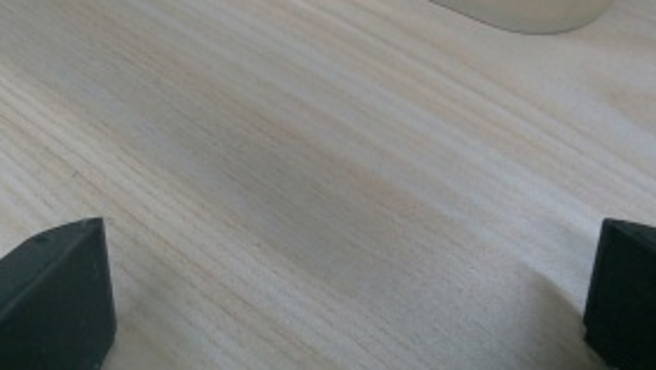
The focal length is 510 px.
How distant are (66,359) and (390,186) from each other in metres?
0.071

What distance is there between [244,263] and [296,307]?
0.046 feet

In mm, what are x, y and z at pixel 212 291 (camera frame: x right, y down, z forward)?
(-23, 21, 100)

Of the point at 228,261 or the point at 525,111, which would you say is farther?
the point at 525,111

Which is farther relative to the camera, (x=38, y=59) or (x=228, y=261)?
(x=38, y=59)

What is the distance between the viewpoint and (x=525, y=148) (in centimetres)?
11.9

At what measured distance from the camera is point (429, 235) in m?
0.107

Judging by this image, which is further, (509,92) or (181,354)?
(509,92)

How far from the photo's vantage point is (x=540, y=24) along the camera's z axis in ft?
0.438

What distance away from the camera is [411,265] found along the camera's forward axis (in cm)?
10.4

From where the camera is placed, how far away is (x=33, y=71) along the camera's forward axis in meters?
0.125

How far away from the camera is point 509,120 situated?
12.3 centimetres

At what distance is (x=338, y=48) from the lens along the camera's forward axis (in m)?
0.132

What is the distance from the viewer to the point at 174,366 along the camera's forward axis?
0.092m

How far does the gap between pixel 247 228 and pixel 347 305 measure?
0.087 feet

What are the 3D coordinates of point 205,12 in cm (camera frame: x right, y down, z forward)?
(-3.3, -4.6, 13.7)

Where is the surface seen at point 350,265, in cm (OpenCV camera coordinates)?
(0.4, 1.6, 10.3)

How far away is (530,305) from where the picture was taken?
101mm

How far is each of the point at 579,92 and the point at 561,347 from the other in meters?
0.064
